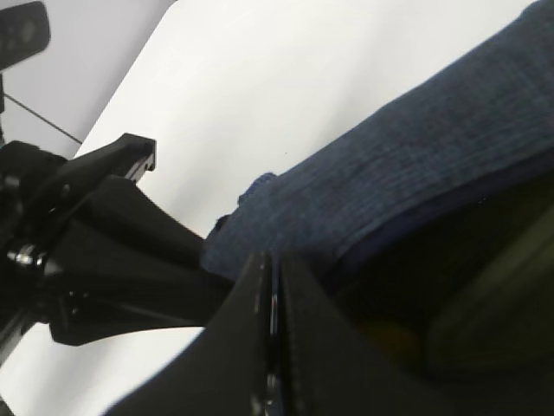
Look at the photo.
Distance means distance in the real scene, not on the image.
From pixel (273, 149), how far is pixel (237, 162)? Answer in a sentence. The actual distance between pixel (273, 149) and pixel (237, 162) is close to 0.043m.
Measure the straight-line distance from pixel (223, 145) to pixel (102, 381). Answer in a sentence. Going straight from pixel (223, 145) to pixel (102, 381) covers 0.264m.
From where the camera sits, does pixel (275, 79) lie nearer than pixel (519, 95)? No.
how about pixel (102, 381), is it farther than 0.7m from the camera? No.
